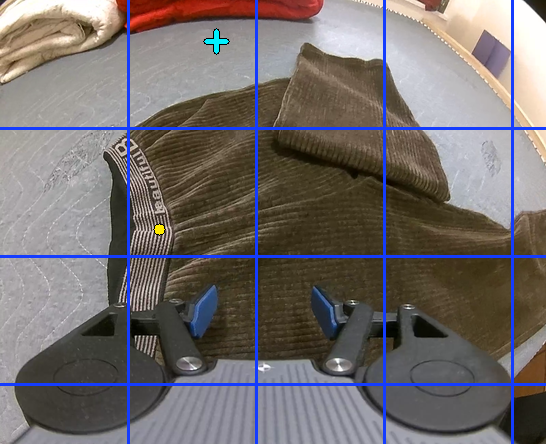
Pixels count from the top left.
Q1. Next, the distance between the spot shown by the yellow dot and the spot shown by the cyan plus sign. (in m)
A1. 0.486 metres

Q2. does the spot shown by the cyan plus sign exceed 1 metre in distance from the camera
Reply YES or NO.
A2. NO

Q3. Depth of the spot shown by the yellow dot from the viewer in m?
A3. 0.236 metres

